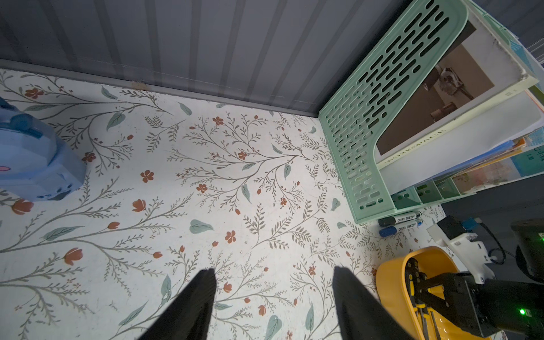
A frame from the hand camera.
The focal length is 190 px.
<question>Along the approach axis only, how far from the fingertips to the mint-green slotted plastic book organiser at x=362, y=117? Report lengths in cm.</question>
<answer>29.8 centimeters</answer>
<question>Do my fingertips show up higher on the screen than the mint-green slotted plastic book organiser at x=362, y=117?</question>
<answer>No</answer>
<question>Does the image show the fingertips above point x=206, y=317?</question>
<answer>Yes</answer>
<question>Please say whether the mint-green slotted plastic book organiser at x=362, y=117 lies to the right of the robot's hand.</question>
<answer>Yes</answer>
